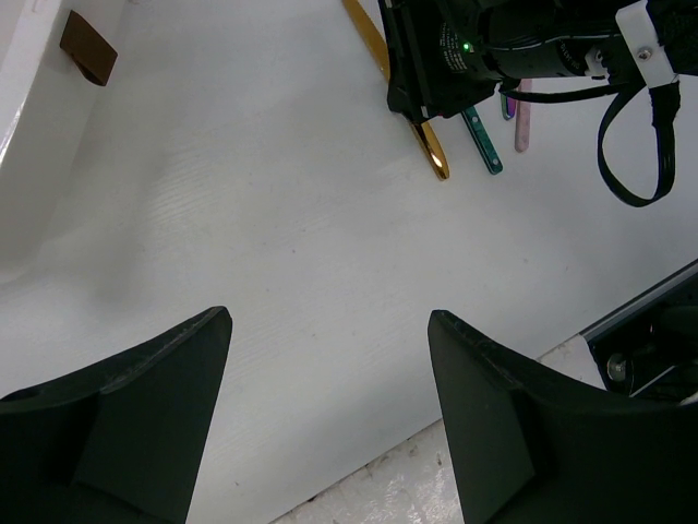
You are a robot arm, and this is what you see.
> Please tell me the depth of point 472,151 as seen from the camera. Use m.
about 0.420 m
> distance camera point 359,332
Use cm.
about 37.4 cm
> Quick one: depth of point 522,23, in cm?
about 21.8 cm
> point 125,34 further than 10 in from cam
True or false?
true
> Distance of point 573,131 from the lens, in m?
about 0.455 m
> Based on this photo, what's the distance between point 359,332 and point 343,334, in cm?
about 1.5 cm
